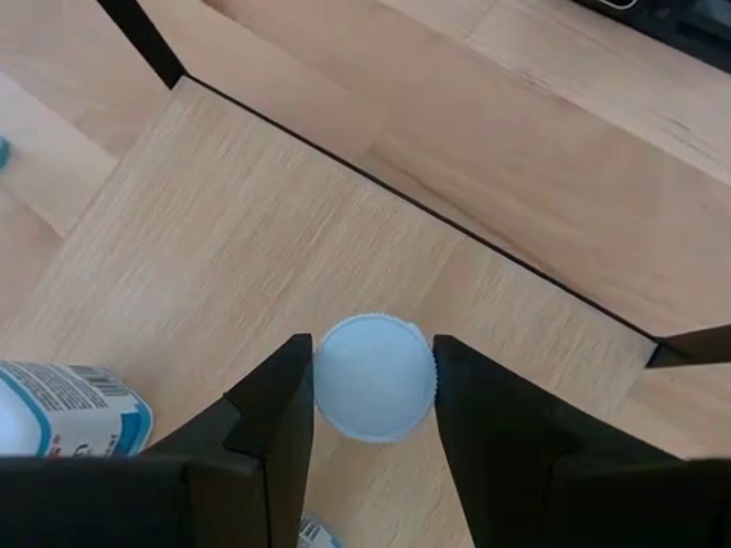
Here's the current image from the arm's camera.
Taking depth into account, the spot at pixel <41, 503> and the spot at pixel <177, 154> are 6.8 inches apart.
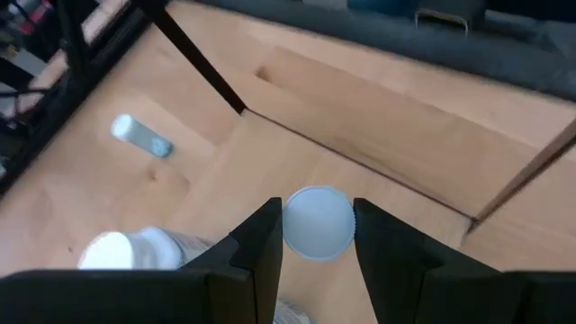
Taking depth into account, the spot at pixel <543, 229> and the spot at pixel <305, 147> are 6.8 inches apart.
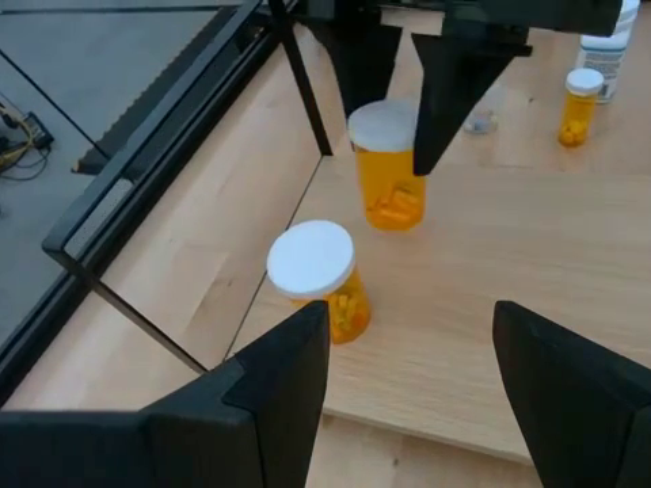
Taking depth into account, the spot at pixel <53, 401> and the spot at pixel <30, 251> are 69.2 inches apart.
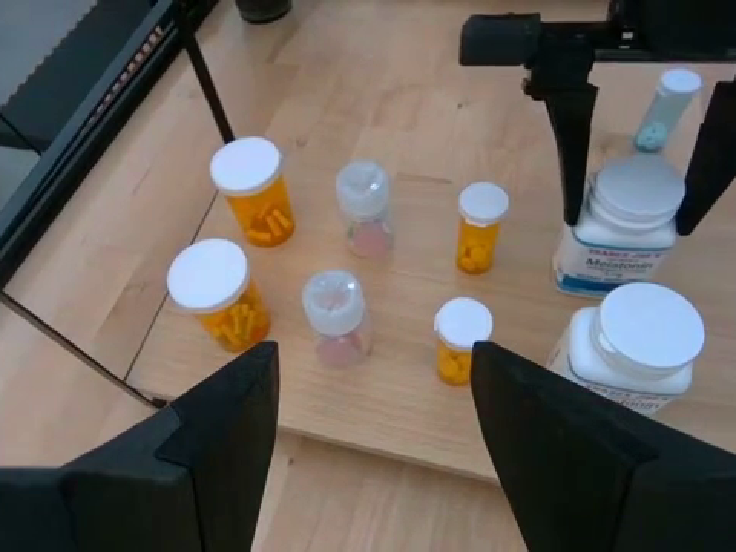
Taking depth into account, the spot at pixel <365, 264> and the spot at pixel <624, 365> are 6.8 inches apart.
